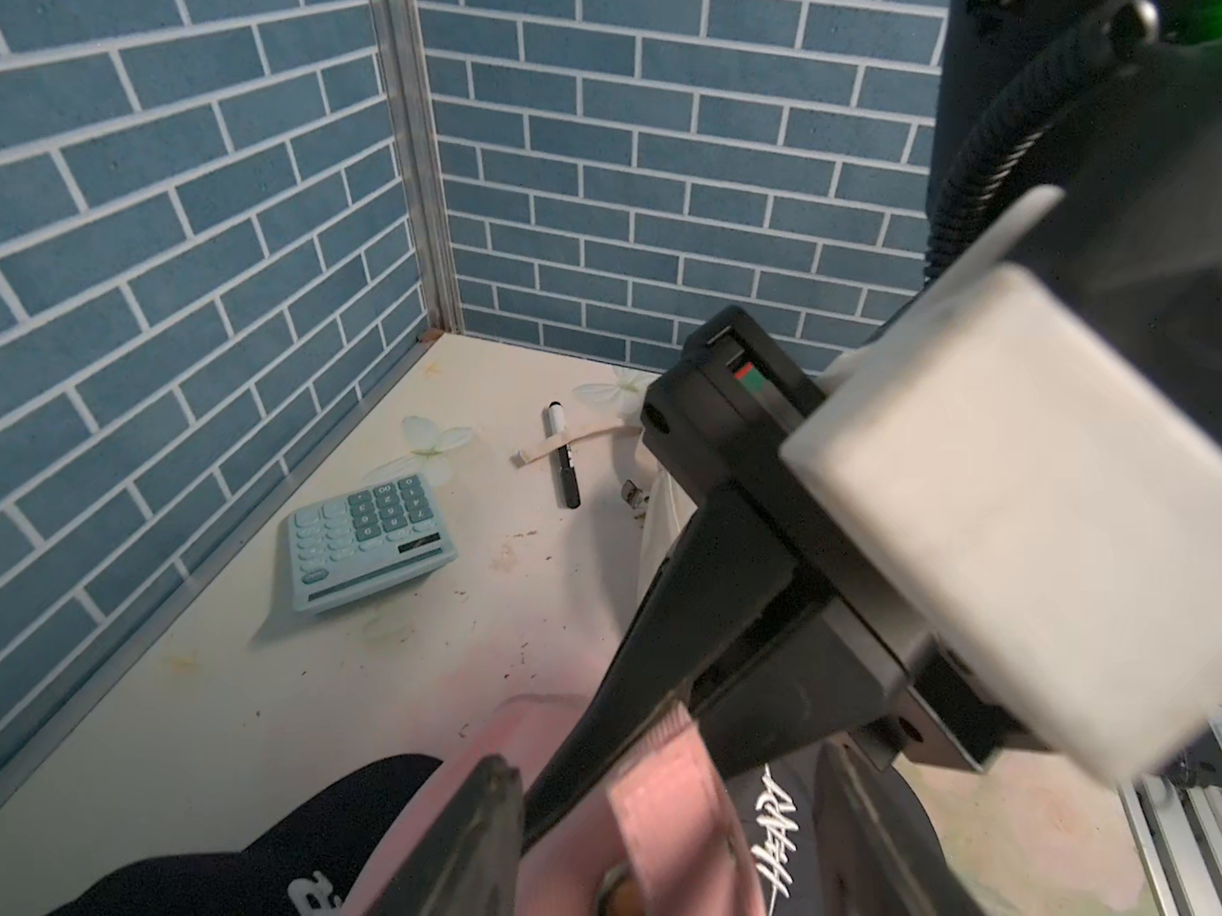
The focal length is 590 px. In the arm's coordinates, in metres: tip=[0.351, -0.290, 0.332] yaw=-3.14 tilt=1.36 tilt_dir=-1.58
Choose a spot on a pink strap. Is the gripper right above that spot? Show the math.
Pink strap: pixel (662, 800)
Going straight down, the gripper lands at: (665, 768)
Gap right in the image ≈ 0.000 m
Gap up in the image ≈ -0.004 m
Image right, in the arm's axes = (cos(yaw), sin(yaw)) = (cos(-3.14), sin(-3.14)) = (-1.000, -0.002)
Image up, in the arm's axes = (-sin(yaw), cos(yaw)) = (0.002, -1.000)
Move = gap right × image right + gap up × image up = 0.000 × (-1.000, -0.002) + (-0.004) × (0.002, -1.000) = (0.000, 0.004) m
Goal = tip + move = (0.351, -0.290) + (0.000, 0.004) = (0.351, -0.286) m
Distance to move = √(0.000² + 0.004²) = 0.004 m
Lined up (within 0.02 m)? 0.004 < 0.02, so yes
